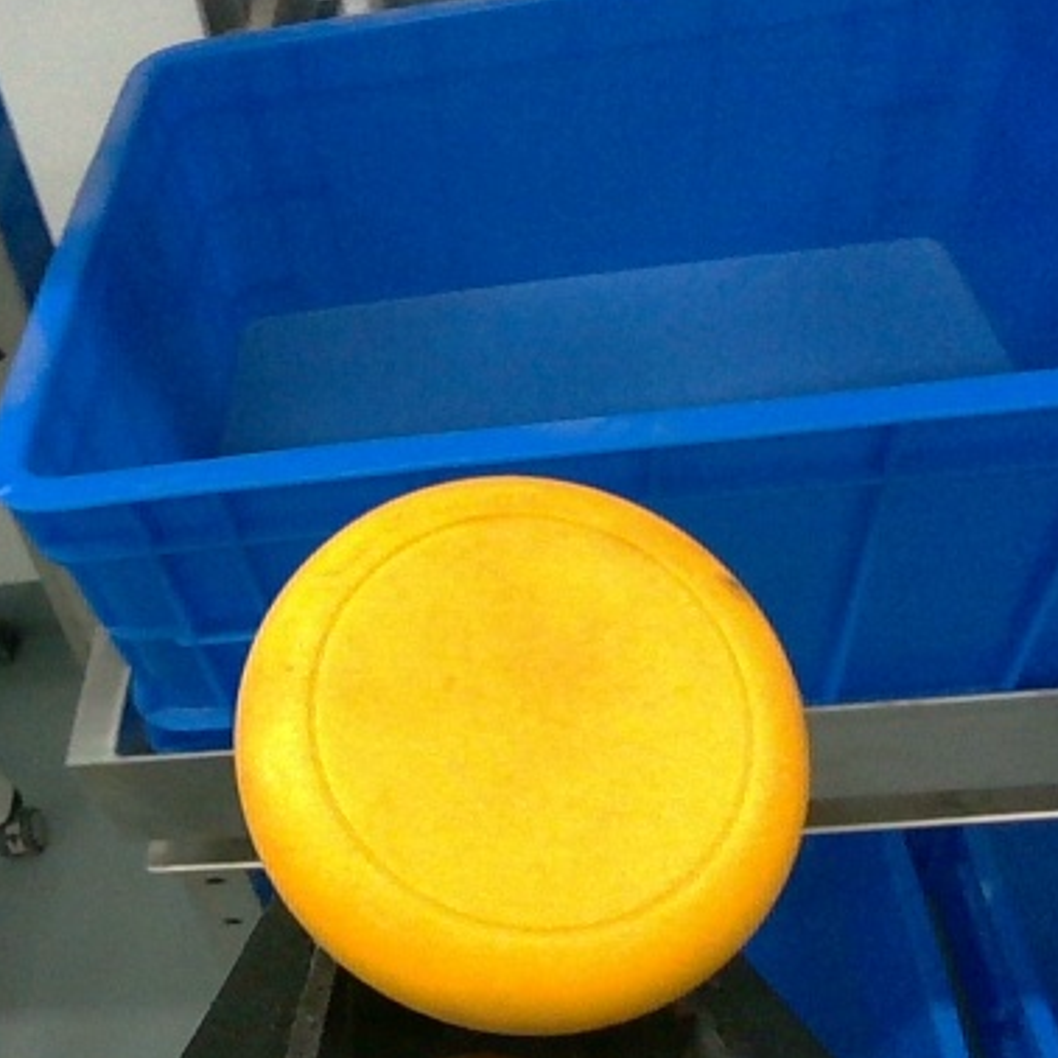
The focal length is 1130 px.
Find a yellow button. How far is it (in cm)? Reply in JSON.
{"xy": [524, 731], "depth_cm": 7.1}
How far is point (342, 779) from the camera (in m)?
0.070
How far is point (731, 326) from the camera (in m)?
0.598
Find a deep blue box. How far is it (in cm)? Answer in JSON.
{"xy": [877, 947], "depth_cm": 79.9}
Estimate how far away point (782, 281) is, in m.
0.610
